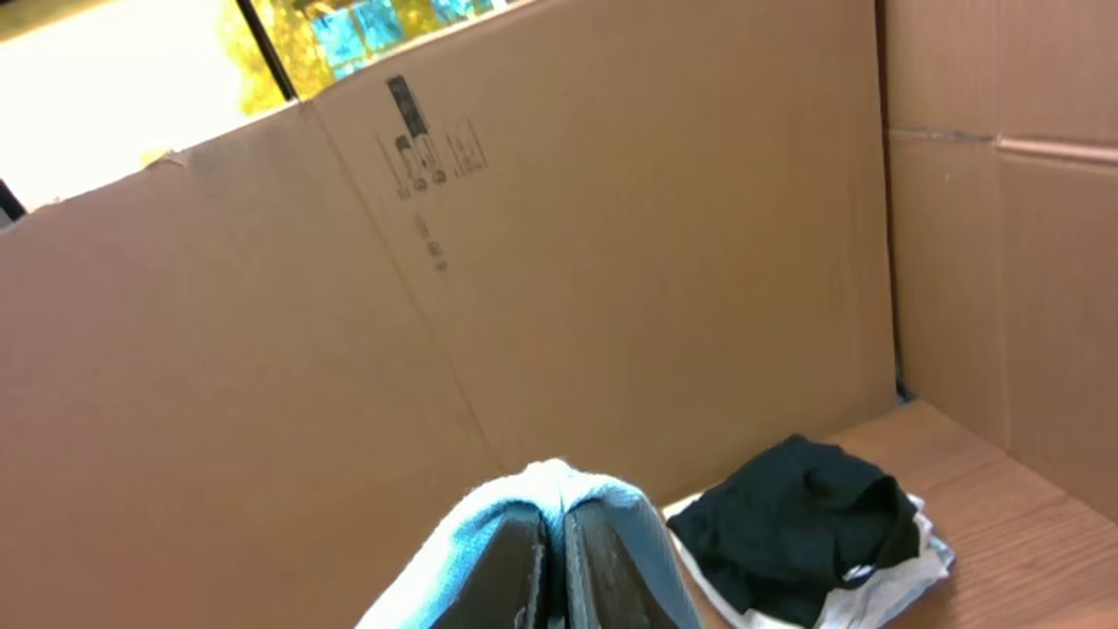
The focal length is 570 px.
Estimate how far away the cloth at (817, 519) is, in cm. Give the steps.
Actual size ≈ 23.6 cm
Endpoints: (718, 589), (882, 474)
Size in pixels = √((882 − 718)² + (589 − 474)²) = 200 px
Distance from the camera = focal length × actual size ÷ size in pixels = 570 × 23.6 ÷ 200 = 67.3 cm
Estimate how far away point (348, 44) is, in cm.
178.7
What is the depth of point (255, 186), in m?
0.628
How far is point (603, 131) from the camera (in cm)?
68.7
